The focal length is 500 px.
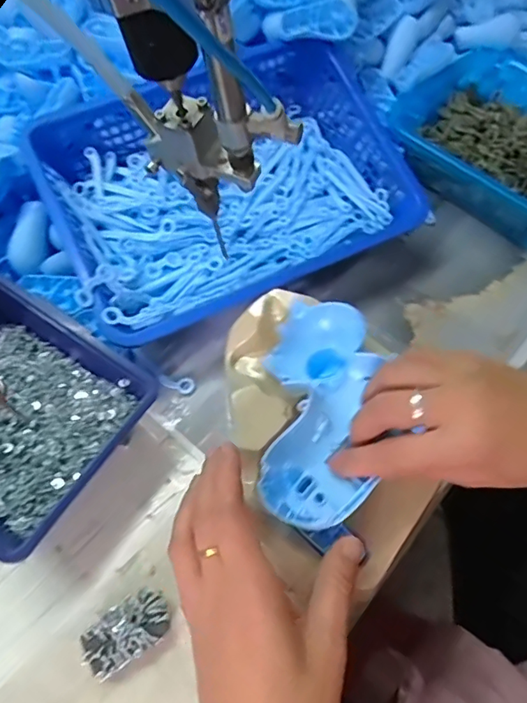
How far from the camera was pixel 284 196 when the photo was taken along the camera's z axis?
462 mm

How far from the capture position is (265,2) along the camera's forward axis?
463mm

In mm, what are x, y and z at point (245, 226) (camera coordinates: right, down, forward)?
(-16, -113, 451)

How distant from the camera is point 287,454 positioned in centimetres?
31.1

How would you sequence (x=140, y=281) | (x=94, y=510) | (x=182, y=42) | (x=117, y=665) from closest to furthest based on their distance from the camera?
1. (x=182, y=42)
2. (x=117, y=665)
3. (x=94, y=510)
4. (x=140, y=281)

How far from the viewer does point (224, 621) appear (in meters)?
0.24

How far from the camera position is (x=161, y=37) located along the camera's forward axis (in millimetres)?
187

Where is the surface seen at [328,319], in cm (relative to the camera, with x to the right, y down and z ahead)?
(4.7, -2.3, 36.1)

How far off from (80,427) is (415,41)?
0.51 metres

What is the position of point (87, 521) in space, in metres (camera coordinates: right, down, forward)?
(-0.125, 0.121, 0.357)

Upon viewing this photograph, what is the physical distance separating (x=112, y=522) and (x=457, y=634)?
28.6 centimetres

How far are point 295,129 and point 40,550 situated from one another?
31.4cm

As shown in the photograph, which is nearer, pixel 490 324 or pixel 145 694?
pixel 145 694

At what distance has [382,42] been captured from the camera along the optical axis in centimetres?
51.7

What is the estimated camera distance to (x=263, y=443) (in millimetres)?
333

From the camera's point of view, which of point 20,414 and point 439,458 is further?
point 20,414

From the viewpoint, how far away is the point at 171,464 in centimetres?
37.7

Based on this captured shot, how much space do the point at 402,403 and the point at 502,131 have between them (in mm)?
385

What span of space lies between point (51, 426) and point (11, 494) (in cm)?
5.3

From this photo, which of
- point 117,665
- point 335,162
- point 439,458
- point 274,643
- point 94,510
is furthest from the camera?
point 335,162

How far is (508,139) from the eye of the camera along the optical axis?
0.51m

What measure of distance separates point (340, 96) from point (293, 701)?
1.532 feet

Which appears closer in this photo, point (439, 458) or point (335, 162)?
point (439, 458)
